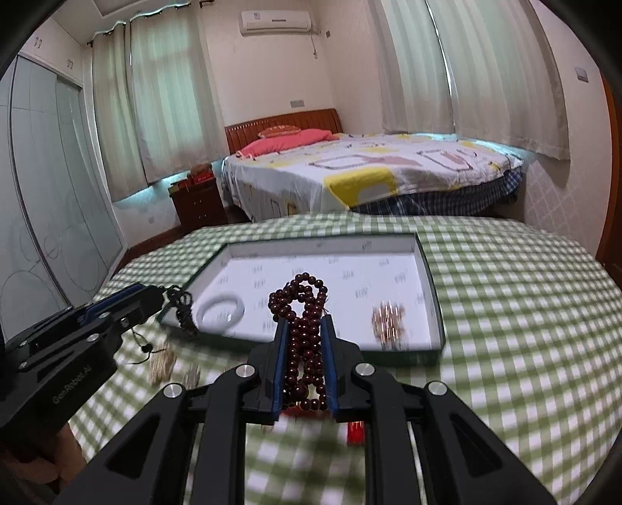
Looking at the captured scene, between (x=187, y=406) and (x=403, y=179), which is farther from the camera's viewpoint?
(x=403, y=179)

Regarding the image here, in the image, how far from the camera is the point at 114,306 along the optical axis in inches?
4.19

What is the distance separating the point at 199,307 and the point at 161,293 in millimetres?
195

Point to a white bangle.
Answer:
(221, 311)

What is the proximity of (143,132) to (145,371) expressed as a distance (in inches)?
95.12

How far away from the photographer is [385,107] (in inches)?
67.01

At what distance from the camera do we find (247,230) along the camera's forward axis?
530 mm

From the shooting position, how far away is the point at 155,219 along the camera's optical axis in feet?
7.11

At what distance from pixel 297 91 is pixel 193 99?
119.5 cm

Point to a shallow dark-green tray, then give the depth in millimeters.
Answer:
(435,307), 201 millimeters

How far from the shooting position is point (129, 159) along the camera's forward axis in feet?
5.56

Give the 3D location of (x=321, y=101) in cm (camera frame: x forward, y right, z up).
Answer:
(237.0, 22.3, 200.5)

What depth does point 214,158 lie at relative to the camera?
210.9 centimetres

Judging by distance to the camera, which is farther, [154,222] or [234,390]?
[154,222]

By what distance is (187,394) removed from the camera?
6.3cm

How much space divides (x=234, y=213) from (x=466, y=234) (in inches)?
88.40

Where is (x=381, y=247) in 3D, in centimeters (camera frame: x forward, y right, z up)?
(34.8, 11.9, 2.9)

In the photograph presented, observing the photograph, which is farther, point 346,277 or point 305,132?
point 305,132

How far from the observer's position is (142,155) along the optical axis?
1.74 metres
